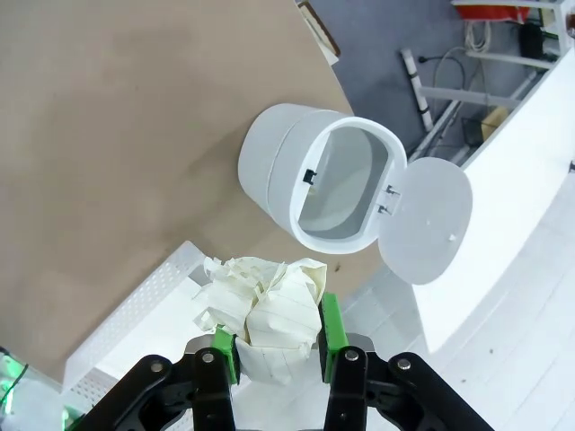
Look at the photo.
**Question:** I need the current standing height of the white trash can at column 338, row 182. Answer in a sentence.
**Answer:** As it sits, the white trash can at column 338, row 182 is 22.9 cm tall.

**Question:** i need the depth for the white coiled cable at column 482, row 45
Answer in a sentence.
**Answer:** As far as I can tell, the white coiled cable at column 482, row 45 is 170.8 cm from the camera.

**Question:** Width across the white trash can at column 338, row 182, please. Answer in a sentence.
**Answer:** Measured across, the white trash can at column 338, row 182 comes to 13.2 cm.

